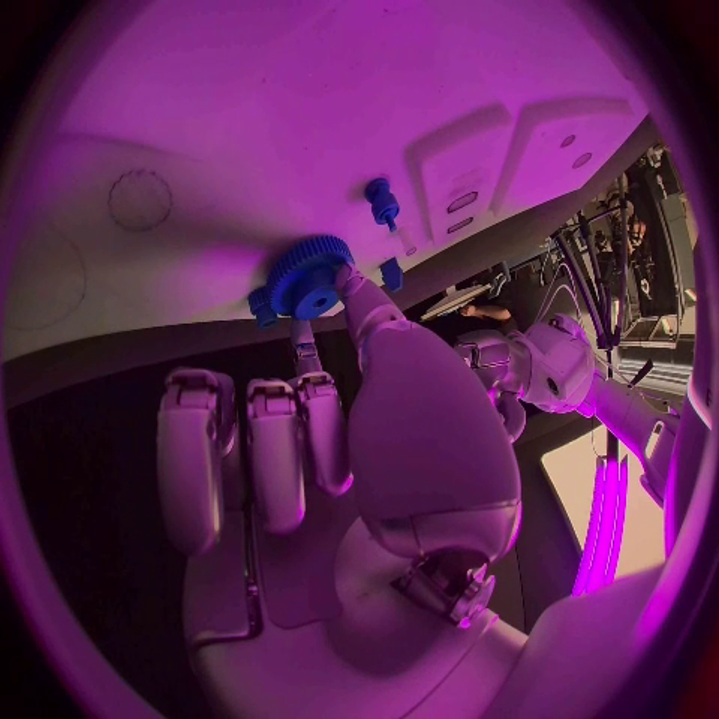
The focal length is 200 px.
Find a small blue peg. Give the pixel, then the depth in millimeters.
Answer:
(384, 199), 86 millimeters

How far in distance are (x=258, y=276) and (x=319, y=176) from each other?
72mm

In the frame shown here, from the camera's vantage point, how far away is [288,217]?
3.40 inches

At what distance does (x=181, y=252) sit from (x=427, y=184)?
12.4 centimetres

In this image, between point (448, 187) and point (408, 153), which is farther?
point (448, 187)

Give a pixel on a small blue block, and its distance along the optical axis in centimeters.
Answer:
(390,271), 18.8 centimeters

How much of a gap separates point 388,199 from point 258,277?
9.1 cm

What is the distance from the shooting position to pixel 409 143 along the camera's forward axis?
0.067m

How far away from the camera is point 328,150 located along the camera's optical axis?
60mm

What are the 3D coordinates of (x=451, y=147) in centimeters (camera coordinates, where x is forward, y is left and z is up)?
(6.5, -4.4, 7.6)

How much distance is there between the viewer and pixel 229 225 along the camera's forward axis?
0.072m

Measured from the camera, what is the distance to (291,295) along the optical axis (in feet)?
0.408

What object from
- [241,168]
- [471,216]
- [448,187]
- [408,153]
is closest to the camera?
[241,168]

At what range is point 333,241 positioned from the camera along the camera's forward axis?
0.114m

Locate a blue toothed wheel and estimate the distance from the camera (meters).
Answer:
(310, 277), 0.116 meters

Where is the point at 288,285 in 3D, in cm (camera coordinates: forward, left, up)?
(11.7, 4.0, 3.6)

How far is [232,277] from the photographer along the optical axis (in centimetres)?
10.7

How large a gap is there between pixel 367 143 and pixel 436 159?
3.4 centimetres

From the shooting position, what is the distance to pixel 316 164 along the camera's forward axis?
0.211 ft

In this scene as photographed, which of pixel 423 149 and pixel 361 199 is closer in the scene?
pixel 423 149
